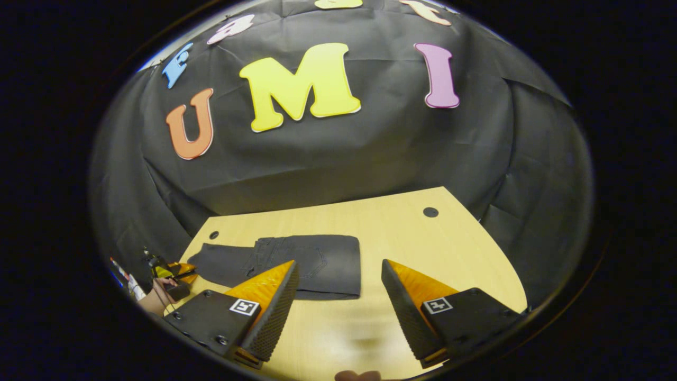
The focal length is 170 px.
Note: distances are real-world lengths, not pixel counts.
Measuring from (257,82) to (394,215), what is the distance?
0.67 m

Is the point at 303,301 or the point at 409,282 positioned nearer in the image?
the point at 409,282

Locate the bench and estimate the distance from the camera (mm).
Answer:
(412, 233), 458 mm

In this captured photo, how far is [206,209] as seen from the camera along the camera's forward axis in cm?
64.5

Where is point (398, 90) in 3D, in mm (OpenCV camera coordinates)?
(175, -355, 395)

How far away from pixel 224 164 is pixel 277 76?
400 millimetres

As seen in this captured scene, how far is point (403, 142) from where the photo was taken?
50.6 centimetres

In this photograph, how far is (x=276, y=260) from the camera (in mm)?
397

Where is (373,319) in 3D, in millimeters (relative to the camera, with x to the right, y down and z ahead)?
(68, 289, 255)

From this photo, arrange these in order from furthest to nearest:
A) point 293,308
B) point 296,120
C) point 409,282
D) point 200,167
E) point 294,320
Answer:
point 200,167 → point 296,120 → point 293,308 → point 294,320 → point 409,282

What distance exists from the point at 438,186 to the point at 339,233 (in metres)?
0.48

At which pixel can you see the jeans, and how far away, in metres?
[330, 264], 0.375 metres

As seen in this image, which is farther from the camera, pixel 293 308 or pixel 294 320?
pixel 293 308

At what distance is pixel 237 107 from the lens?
0.42m

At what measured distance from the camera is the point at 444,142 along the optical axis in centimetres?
51.4

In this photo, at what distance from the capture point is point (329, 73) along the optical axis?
37.3 cm

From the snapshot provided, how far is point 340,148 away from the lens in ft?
1.65

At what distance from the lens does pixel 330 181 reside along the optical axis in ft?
1.93

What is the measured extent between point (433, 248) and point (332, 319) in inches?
12.68
